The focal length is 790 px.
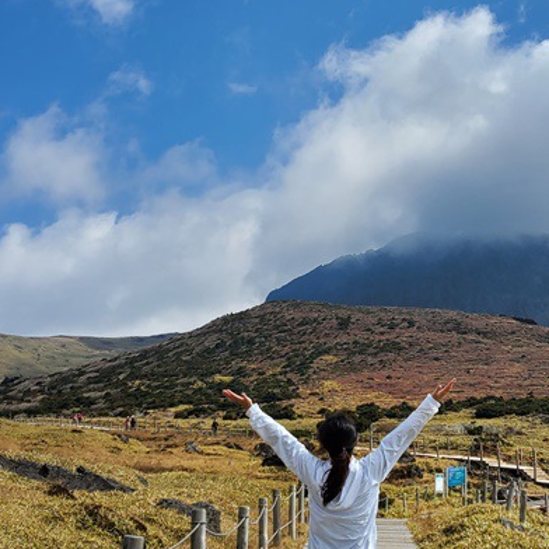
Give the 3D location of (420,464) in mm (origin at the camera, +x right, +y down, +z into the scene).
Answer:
(7668, 9983, 40490)

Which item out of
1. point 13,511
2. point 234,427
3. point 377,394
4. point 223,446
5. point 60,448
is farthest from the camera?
point 377,394

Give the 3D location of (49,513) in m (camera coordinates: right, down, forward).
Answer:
(-4.14, 4.44, 14.68)

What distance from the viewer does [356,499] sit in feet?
17.2

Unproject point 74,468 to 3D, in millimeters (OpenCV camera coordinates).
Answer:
(-5947, 5847, 23778)

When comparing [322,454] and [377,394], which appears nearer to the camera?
[322,454]

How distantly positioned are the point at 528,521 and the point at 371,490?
1665 centimetres

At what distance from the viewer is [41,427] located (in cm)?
4391

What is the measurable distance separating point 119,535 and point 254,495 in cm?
1430

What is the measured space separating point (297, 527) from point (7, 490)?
863 cm

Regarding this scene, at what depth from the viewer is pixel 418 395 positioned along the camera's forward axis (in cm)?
7122

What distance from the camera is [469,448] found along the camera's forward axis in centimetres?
4759

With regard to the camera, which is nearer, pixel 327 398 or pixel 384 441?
pixel 384 441

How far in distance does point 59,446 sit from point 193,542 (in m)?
27.8

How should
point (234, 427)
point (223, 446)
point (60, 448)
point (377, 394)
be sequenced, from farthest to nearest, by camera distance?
point (377, 394)
point (234, 427)
point (223, 446)
point (60, 448)

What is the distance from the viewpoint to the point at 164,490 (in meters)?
23.2

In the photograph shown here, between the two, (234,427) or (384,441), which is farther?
(234,427)

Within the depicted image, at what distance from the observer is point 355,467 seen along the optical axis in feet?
17.6

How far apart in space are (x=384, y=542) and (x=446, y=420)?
41434mm

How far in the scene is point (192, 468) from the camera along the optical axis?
35688mm

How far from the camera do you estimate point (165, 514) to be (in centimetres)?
1672

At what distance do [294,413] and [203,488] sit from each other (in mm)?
35156

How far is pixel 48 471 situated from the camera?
22.1 meters
